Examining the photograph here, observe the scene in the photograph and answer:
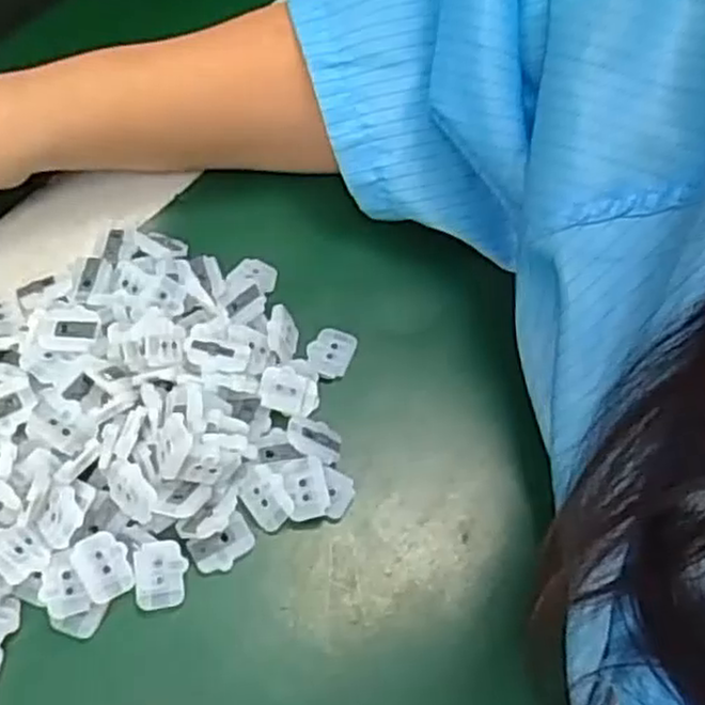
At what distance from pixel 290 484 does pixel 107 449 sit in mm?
65

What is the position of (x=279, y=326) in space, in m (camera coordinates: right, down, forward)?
(-0.029, -0.010, 0.306)

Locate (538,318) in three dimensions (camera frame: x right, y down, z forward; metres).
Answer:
(0.066, -0.012, 0.283)

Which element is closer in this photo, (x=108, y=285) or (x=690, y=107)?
(x=690, y=107)

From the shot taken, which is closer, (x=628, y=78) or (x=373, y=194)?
(x=628, y=78)

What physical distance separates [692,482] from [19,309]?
0.819ft

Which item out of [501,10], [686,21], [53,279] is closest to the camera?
[686,21]

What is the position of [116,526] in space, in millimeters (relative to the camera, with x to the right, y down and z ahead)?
(-82, 60, 271)

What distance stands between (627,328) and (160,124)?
0.197 metres

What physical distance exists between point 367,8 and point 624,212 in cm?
13.1

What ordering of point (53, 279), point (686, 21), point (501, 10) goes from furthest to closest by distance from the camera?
point (53, 279)
point (501, 10)
point (686, 21)

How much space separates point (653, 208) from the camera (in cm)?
25.8

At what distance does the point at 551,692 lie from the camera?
258 millimetres

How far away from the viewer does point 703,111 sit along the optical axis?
0.249m

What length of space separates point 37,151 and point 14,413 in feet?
0.343

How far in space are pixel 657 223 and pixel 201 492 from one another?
0.579 feet

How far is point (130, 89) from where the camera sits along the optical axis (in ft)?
1.010

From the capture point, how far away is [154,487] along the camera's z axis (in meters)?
0.270

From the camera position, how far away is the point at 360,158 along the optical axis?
0.318 metres

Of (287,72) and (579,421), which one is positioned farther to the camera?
(287,72)

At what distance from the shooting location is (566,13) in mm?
258

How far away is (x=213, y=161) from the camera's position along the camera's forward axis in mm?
342

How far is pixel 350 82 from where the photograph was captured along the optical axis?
0.312 meters
